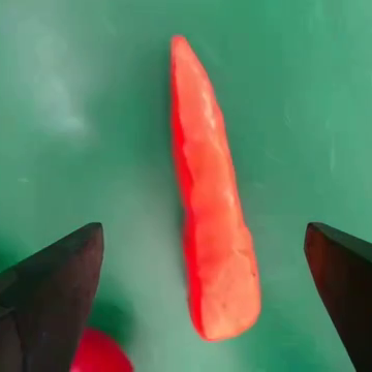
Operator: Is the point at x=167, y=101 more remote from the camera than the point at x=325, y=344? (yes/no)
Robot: No.
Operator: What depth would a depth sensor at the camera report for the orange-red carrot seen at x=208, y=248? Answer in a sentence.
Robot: The distance from the camera to the orange-red carrot seen at x=208, y=248 comes out to 15.5 centimeters.
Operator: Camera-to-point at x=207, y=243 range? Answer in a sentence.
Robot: The range from the camera to the point at x=207, y=243 is 15.5 centimeters.
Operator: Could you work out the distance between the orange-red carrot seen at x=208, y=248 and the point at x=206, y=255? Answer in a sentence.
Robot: The distance separating the orange-red carrot seen at x=208, y=248 and the point at x=206, y=255 is roughly 0.4 centimeters.
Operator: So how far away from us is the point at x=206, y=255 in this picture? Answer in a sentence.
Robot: Relative to the camera, the point at x=206, y=255 sits at a depth of 15.5 centimeters.
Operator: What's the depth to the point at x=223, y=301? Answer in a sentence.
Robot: The point at x=223, y=301 has a depth from the camera of 15.9 centimeters.
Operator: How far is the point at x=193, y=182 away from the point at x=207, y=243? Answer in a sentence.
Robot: distance from the point at x=193, y=182 to the point at x=207, y=243 is roughly 2.9 centimeters
